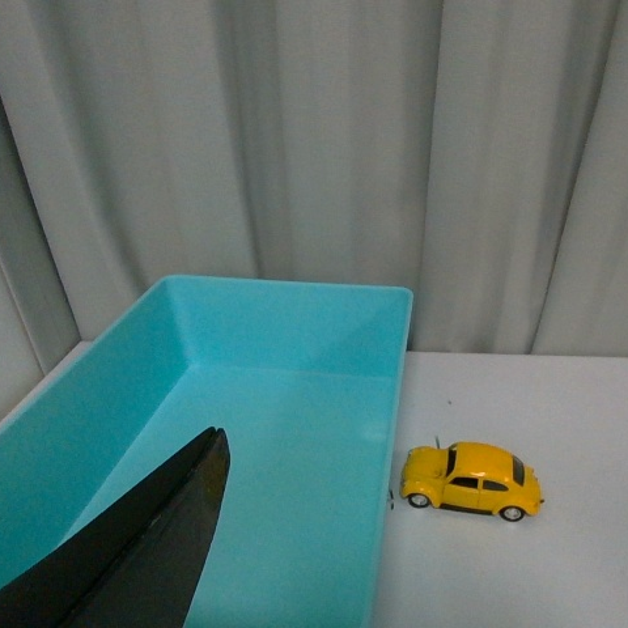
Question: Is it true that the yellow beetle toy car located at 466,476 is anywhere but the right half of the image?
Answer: no

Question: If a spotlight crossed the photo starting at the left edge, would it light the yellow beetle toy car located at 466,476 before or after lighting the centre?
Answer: after

